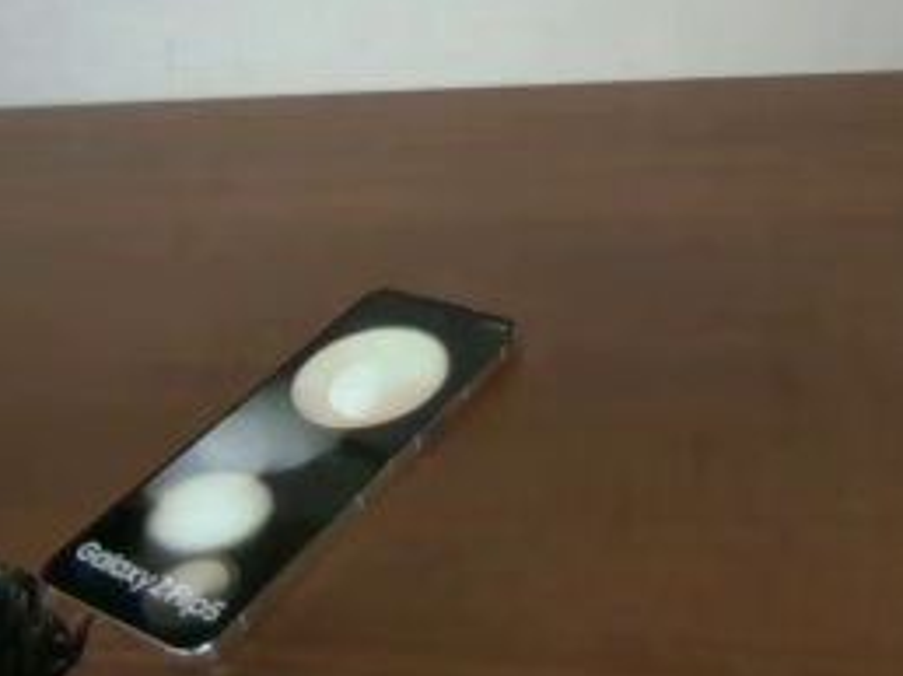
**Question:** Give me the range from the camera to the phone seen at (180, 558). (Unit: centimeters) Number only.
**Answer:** 33.6

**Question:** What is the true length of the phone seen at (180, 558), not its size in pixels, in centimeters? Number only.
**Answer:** 16.4

